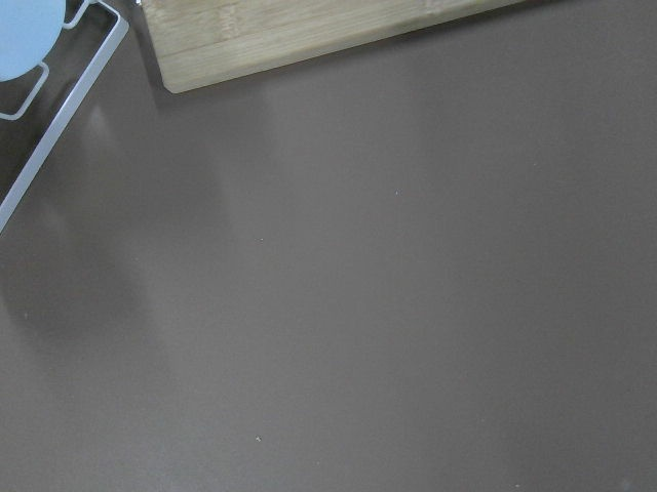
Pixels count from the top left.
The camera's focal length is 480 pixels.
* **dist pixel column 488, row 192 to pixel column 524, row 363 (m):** 0.125
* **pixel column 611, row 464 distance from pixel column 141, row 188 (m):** 0.392
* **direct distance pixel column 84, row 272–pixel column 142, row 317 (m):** 0.052
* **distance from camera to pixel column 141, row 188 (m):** 0.339
